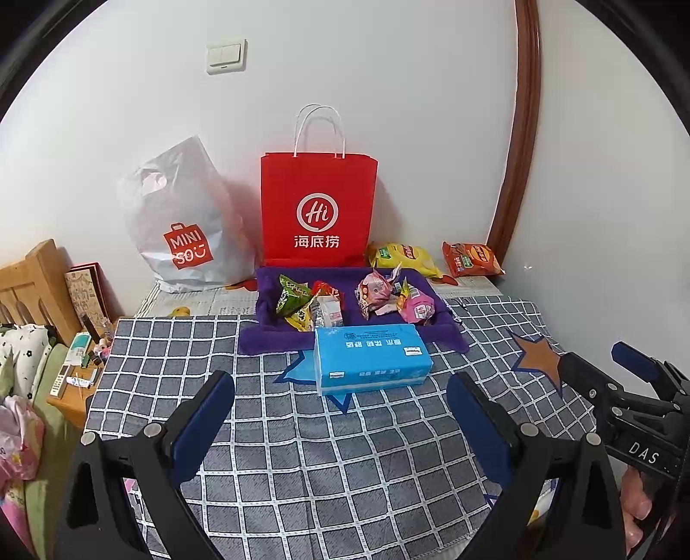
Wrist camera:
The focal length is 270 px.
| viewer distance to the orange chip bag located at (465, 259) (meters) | 0.687 |
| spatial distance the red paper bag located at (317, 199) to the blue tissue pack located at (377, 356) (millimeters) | 333 |
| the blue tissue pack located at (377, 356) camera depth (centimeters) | 34.6 |
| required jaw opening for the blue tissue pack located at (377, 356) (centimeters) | 9.3 |
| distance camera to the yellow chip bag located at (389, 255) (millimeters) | 633 |
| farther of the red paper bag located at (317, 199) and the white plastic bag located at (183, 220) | red paper bag |
